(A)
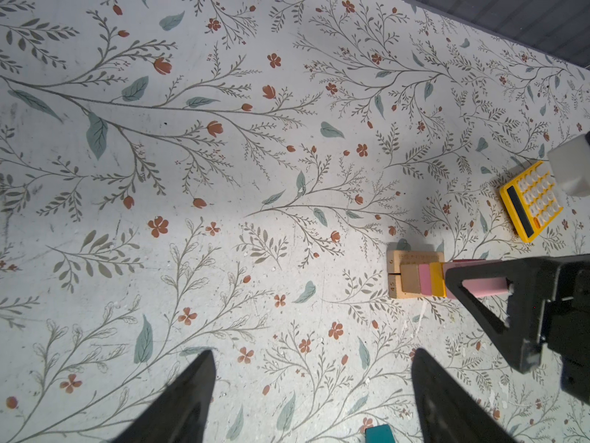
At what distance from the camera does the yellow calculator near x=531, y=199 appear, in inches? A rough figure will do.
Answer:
14 inches
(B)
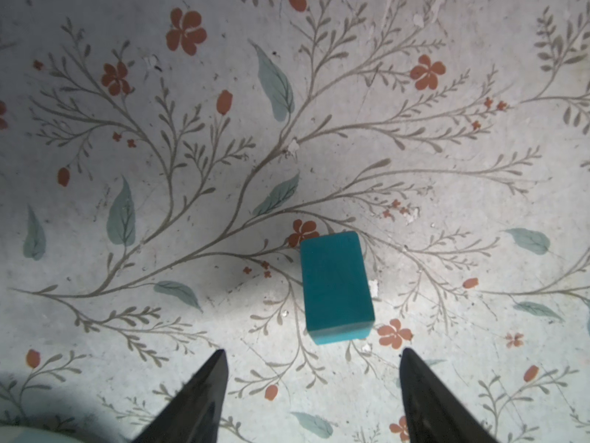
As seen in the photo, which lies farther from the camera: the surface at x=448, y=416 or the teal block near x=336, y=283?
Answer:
The teal block near x=336, y=283
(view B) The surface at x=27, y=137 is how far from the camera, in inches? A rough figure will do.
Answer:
5 inches
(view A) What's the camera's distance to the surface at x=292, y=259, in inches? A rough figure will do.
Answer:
10 inches
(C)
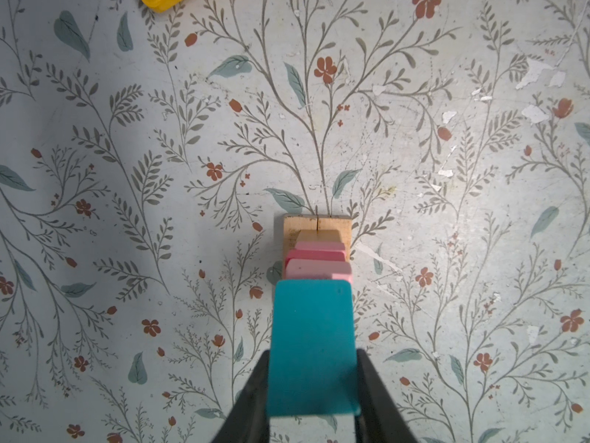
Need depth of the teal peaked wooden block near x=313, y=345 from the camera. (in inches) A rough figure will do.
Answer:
3 inches
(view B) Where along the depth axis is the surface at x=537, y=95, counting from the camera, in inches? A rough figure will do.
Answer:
4 inches
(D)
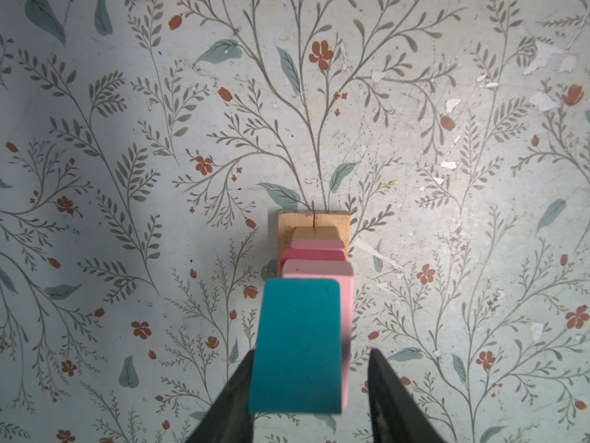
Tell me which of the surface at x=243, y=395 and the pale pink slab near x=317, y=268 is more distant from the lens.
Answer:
The pale pink slab near x=317, y=268
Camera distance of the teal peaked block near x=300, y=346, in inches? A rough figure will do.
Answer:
3 inches
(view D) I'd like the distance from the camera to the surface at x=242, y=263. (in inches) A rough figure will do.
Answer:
8 inches
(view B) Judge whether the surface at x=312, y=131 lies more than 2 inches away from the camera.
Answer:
Yes
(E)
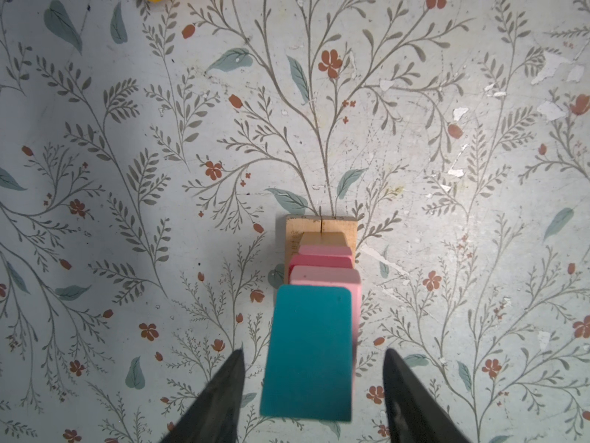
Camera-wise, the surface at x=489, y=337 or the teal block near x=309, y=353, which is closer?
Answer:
The teal block near x=309, y=353
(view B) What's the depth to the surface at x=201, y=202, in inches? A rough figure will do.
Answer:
5 inches
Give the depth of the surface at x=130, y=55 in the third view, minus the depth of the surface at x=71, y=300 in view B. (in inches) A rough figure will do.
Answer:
2 inches
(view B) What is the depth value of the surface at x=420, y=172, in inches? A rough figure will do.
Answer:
5 inches
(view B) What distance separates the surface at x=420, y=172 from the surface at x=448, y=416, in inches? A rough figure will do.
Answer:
4 inches
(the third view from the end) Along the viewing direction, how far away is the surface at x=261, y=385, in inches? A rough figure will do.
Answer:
3 inches
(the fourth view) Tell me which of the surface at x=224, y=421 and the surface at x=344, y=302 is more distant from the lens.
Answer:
The surface at x=344, y=302
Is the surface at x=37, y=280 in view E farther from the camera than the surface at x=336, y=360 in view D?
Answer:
Yes
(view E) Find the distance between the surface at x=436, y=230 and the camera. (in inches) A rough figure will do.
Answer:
7 inches
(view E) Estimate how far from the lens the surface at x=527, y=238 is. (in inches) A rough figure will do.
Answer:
7 inches
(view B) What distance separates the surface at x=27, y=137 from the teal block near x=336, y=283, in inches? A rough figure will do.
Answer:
6 inches
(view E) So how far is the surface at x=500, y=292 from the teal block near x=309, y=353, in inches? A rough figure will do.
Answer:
7 inches
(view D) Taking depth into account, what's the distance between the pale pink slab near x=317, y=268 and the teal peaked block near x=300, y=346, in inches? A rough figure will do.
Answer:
1 inch
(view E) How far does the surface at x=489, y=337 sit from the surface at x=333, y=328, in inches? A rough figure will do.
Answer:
7 inches
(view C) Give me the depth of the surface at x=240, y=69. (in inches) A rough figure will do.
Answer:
7 inches
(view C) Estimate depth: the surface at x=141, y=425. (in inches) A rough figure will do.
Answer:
10 inches
